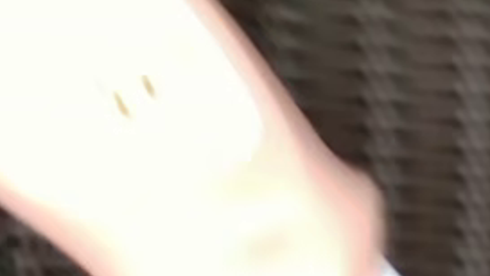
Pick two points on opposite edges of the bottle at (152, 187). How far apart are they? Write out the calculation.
Physical span: about 4.7 cm
Edge pixels: (71, 257), (277, 81)
Span in pixels = sqrt((277 - 71)^2 + (257 - 81)^2) = 271 px
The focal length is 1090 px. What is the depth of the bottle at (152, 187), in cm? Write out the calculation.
Distance = focal length * physical span / span in pixels = 1090 * 4.7 / 271 = 18.9 cm
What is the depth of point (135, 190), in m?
0.183
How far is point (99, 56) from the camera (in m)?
0.185
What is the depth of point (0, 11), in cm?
18.2
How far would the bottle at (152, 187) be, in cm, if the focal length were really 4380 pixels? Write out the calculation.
Distance = focal length * physical span / span in pixels = 4380 * 4.7 / 271 = 76.0 cm
